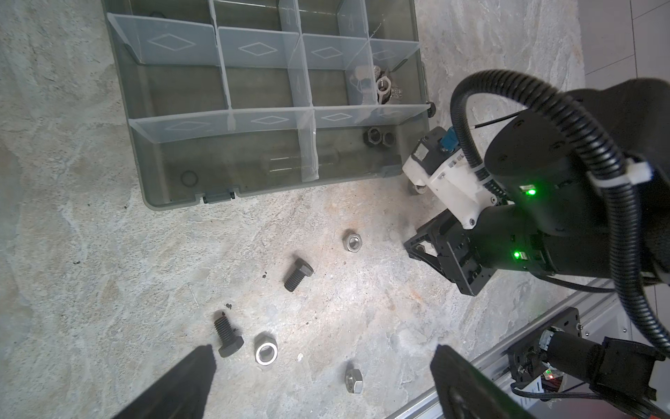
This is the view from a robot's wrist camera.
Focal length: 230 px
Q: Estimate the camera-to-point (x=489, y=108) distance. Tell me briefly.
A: Around 38.7 cm.
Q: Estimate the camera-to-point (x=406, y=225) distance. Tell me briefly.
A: Around 33.2 cm.
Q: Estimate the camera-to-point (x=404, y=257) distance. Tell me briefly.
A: Around 33.2 cm.
